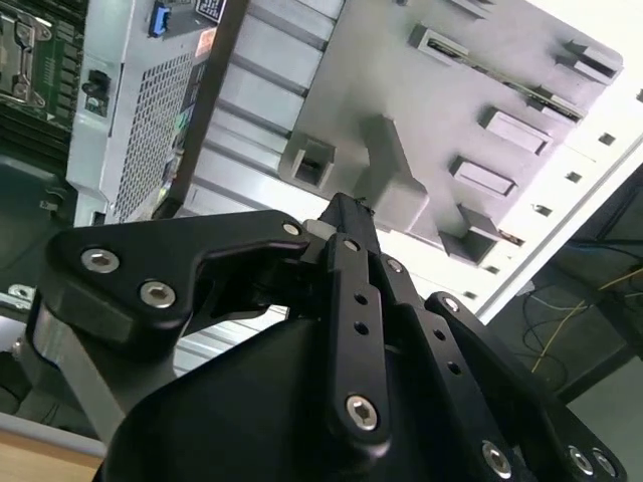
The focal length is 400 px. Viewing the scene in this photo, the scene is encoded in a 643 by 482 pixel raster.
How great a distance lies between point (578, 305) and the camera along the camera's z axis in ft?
4.812

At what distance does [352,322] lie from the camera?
8.3 centimetres

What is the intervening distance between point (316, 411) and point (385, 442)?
0.012 meters

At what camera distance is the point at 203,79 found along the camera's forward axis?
1.030ft

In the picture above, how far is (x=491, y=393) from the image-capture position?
100mm

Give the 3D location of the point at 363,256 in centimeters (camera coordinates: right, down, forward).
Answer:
(1.3, 0.5, 11.8)

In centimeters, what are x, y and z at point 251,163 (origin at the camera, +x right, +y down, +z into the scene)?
(-6.3, -7.0, 37.0)

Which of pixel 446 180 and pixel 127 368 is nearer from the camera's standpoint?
pixel 127 368

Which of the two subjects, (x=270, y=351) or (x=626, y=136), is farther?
(x=626, y=136)

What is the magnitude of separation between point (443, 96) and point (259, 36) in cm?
15.5

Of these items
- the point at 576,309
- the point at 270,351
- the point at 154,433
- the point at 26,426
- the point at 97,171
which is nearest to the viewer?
the point at 154,433

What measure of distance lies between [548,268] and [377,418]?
151.7 centimetres

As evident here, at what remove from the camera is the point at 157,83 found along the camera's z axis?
0.220 meters

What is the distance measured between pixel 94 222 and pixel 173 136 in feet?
0.327

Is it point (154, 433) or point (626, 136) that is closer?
point (154, 433)

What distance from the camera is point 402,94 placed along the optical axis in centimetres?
32.5

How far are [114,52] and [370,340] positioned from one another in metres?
0.162

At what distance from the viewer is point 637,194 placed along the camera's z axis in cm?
120.0

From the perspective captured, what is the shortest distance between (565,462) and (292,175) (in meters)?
0.275

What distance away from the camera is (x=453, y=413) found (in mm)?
72

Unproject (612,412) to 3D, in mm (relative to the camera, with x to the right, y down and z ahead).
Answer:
(1153, 685, 1552)

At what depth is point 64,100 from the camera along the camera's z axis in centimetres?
32.3

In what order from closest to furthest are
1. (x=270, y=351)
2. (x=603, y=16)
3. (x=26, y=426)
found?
(x=270, y=351), (x=603, y=16), (x=26, y=426)
